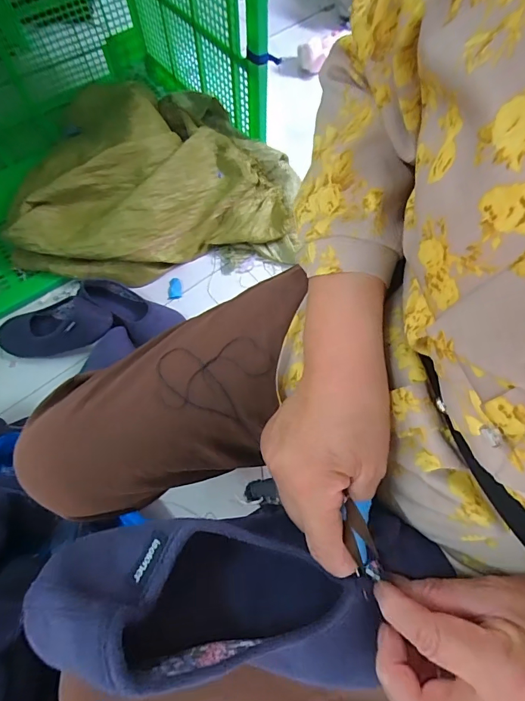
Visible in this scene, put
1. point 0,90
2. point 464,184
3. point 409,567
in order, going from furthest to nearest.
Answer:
point 0,90 > point 409,567 > point 464,184

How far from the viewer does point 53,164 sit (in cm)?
91.0

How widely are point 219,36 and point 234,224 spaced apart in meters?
0.40

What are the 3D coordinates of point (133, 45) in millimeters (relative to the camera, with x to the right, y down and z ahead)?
(-370, -873, 1192)

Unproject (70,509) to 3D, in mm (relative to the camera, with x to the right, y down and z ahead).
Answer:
(-155, 128, 337)

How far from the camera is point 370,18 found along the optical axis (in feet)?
0.75

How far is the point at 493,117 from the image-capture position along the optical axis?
0.524 ft

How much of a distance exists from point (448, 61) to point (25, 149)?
1.28 m

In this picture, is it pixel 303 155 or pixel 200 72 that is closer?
pixel 200 72

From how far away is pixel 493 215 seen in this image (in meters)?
0.17

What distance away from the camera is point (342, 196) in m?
0.27

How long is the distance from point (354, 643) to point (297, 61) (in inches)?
57.09

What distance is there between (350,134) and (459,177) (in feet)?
0.37

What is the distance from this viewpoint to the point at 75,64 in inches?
44.84

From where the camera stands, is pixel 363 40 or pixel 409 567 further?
pixel 409 567

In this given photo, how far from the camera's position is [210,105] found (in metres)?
1.03

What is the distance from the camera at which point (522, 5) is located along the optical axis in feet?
0.51

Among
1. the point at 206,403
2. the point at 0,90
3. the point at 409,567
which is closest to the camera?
the point at 409,567

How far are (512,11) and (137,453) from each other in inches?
12.83

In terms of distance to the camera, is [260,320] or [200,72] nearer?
[260,320]

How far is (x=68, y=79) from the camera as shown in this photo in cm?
114.1

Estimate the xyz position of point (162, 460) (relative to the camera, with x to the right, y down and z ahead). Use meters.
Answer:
(-0.078, 0.086, 0.328)

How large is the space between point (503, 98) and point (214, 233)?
86.4 centimetres
